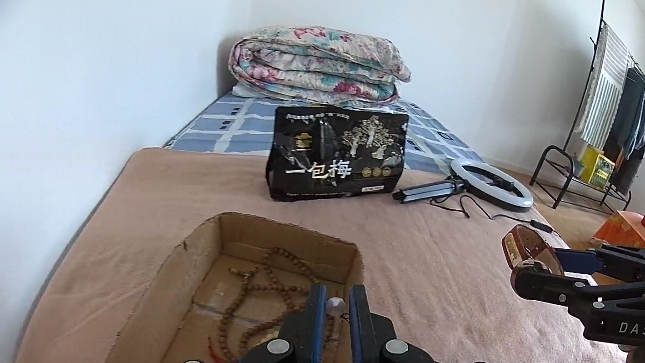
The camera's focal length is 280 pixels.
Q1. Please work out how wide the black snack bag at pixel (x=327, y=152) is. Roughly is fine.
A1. 148mm.

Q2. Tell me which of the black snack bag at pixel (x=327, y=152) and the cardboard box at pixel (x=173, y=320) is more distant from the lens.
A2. The black snack bag.

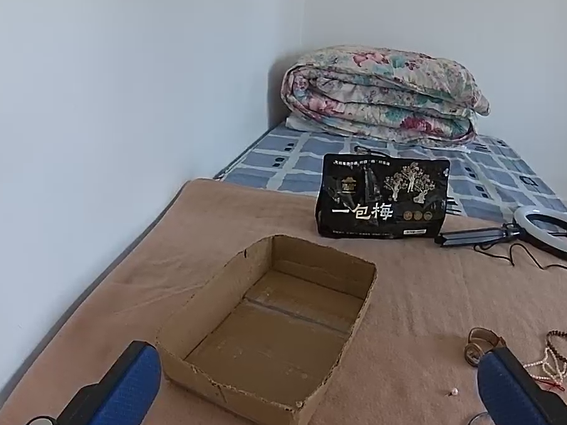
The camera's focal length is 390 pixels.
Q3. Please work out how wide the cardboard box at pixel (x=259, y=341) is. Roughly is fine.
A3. 181mm.

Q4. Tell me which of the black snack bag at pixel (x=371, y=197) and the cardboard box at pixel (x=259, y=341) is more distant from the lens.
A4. The black snack bag.

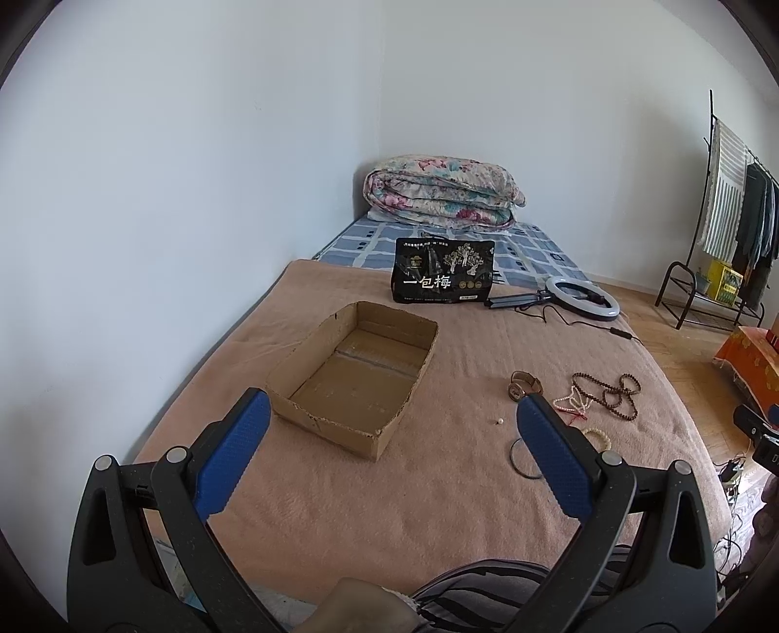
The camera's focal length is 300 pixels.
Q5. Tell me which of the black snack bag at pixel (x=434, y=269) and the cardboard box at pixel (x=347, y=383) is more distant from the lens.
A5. The black snack bag.

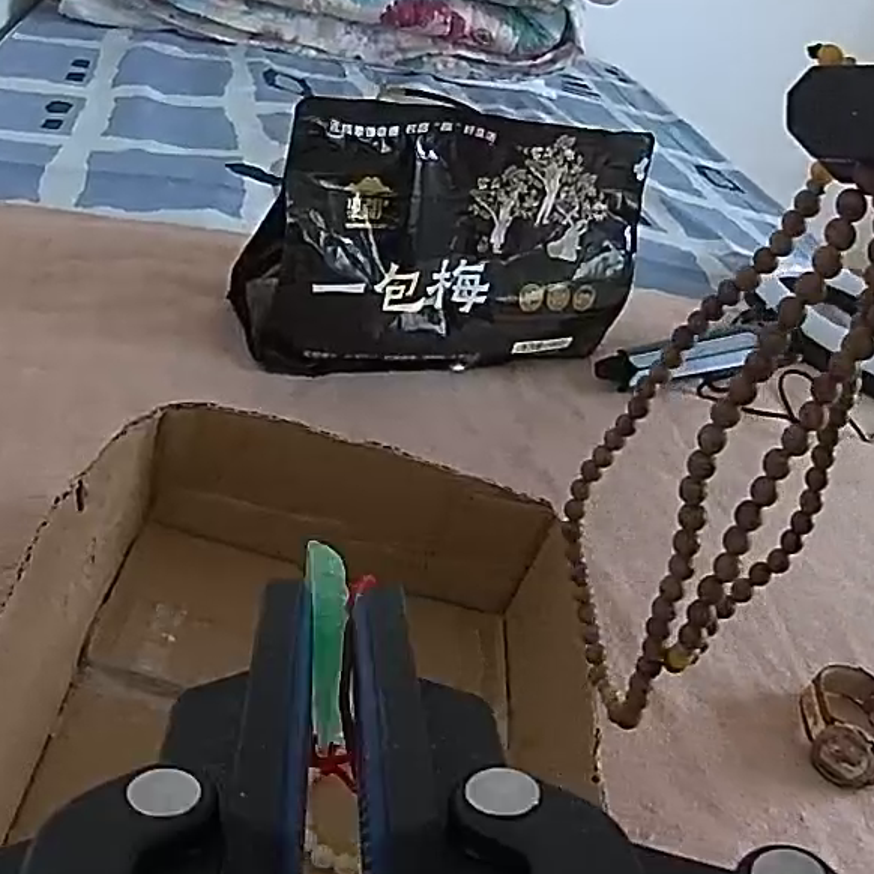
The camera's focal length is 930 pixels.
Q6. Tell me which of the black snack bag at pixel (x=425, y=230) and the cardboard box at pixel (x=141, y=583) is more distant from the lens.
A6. The black snack bag.

